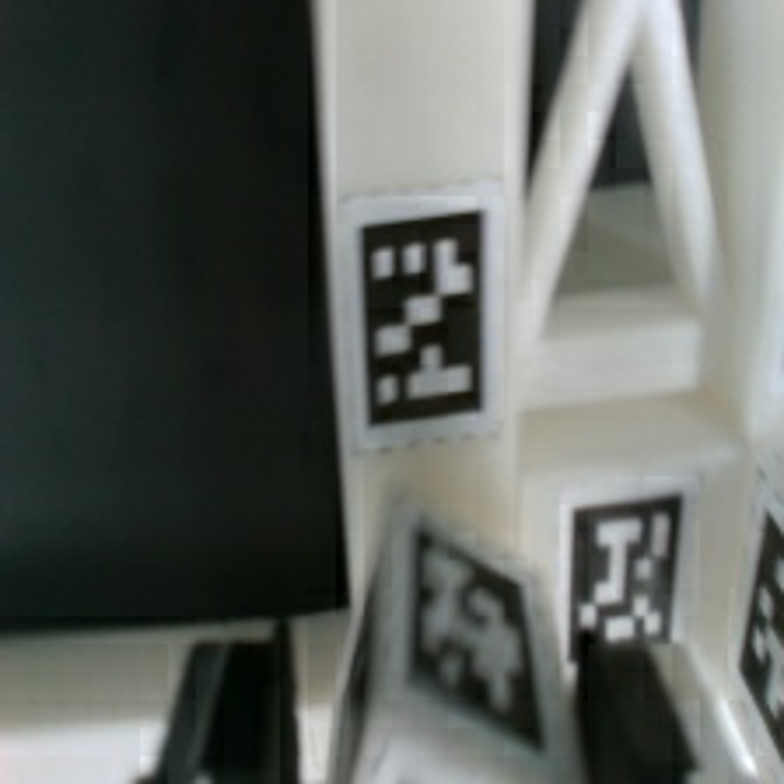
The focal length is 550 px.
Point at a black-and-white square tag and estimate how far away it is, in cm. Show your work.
Pixel: (624, 558)
Edges: (573, 575), (674, 579)
Apparent size = √((674 - 573)² + (579 - 575)²) = 101 px
Actual size ≈ 1.8 cm
Distance from the camera = focal length · actual size / apparent size = 550 · 1.8 / 101 = 9.8 cm
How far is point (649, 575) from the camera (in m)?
0.100
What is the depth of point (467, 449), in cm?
9.4
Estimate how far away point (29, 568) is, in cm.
21.4
